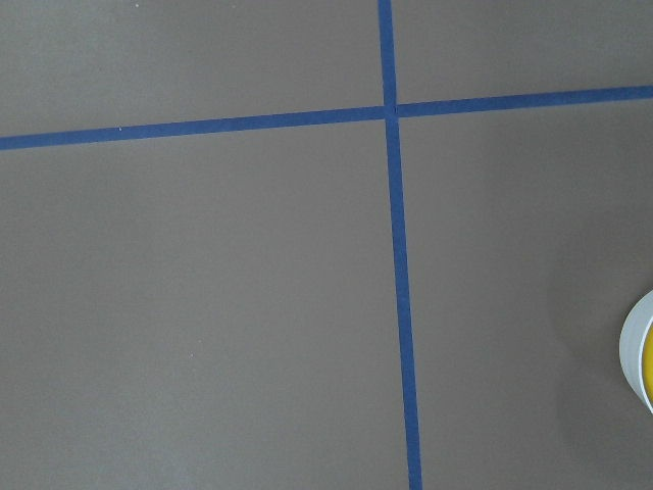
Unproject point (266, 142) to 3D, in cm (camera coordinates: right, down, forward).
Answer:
(-4.5, -7.9, 35.7)

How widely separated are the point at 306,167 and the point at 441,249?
11.8cm

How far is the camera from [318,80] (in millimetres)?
354

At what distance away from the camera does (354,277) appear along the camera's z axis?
1.171 ft

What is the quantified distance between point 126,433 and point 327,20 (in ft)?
1.151

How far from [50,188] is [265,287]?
18.4cm

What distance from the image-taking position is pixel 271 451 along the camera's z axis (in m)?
0.364

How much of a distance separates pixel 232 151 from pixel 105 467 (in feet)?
0.871

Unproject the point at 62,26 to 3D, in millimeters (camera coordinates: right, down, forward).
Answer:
(-203, -170, 363)

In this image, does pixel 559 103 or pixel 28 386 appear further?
pixel 28 386

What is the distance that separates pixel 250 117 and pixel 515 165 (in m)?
0.200

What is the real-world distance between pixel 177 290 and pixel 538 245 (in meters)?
0.273

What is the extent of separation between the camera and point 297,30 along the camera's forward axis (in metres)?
0.354

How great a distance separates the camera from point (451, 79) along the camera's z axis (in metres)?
0.349

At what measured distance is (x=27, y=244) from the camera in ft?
1.211

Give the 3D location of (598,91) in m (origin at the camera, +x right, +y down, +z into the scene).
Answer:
(0.197, -0.114, 0.344)

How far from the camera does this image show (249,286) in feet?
1.185

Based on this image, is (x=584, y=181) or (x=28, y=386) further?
(x=28, y=386)

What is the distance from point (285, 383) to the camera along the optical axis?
362 mm

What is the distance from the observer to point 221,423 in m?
0.366
